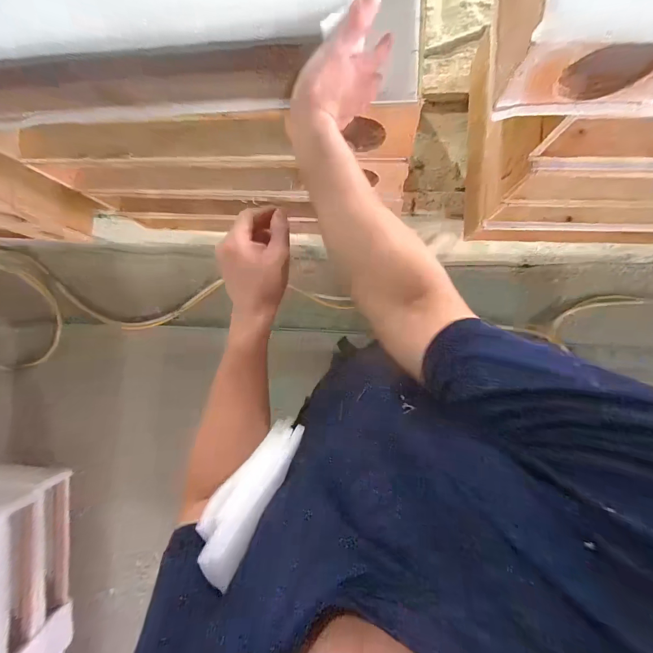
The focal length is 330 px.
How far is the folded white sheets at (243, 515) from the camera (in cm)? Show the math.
Opposite edges: (290, 420), (207, 580)
Physical size ≈ 16.4 cm
Apparent size = √((290 − 207)² + (580 − 420)²) = 180 px
Depth = focal length × physical size / apparent size = 330 × 16.4 / 180 = 30.1 cm
